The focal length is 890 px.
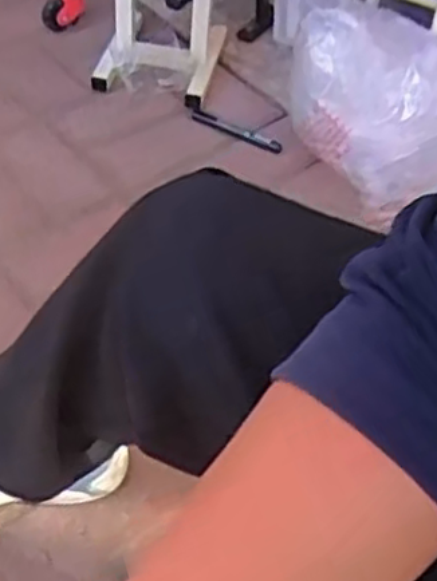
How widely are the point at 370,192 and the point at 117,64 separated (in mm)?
435

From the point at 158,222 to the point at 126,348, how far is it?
78 millimetres

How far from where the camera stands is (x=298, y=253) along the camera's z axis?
0.526 metres

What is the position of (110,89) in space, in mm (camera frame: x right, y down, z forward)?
(-162, -303, 1316)

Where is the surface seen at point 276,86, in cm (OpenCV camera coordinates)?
(8.8, -30.8, 133.5)

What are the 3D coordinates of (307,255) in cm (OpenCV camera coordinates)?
(5.2, -2.1, 52.7)

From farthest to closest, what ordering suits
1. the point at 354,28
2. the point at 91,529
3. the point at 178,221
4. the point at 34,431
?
1. the point at 354,28
2. the point at 91,529
3. the point at 34,431
4. the point at 178,221

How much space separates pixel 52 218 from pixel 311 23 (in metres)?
0.423

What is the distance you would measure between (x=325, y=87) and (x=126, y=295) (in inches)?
28.35

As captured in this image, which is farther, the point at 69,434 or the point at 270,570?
the point at 69,434

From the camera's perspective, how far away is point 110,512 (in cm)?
89.8

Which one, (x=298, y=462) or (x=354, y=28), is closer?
(x=298, y=462)

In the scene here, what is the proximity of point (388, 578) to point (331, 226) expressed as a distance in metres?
0.214

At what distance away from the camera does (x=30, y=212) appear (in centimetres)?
115.9

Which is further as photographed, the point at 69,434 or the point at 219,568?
the point at 69,434

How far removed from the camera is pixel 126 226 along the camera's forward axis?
1.830 feet

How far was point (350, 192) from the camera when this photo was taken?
1218mm

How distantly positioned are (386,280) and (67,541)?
58.1 cm

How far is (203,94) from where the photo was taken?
1292 millimetres

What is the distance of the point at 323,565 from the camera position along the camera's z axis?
38.1cm

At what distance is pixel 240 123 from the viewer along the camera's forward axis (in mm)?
1265

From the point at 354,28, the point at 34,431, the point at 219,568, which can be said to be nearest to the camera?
the point at 219,568

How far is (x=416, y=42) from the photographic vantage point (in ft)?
3.893
